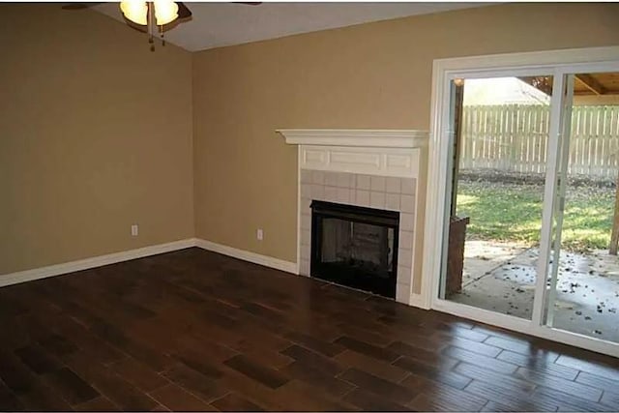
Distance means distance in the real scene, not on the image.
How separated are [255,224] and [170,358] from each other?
8.06 ft

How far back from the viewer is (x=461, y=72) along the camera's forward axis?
3.81m

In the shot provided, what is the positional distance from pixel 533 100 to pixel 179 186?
13.3 feet

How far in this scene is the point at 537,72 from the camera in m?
3.50

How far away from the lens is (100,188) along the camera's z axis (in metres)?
5.23

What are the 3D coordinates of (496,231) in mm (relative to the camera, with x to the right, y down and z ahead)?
(1511, 203, 3969)

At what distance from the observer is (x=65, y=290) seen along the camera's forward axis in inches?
177

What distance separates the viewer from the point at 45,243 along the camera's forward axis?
488cm

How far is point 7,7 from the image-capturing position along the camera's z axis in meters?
4.42

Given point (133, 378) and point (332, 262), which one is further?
point (332, 262)

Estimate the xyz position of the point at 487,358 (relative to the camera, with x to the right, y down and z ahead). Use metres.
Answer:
(1.18, 1.00, 3.24)

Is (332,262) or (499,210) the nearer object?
(499,210)

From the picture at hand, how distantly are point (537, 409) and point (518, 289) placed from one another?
1.35m

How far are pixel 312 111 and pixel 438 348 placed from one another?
8.31ft

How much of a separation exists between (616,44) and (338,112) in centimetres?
224

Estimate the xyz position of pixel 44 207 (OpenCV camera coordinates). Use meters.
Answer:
(-2.60, 0.01, 4.84)

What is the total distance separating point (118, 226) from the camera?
543cm

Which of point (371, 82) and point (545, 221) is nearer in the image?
point (545, 221)

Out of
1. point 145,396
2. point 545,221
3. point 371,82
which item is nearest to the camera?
point 145,396

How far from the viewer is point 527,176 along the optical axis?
12.1 feet

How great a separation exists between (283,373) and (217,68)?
12.5ft

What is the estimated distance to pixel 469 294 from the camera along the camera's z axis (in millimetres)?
4090

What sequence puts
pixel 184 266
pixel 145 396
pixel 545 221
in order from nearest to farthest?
pixel 145 396
pixel 545 221
pixel 184 266
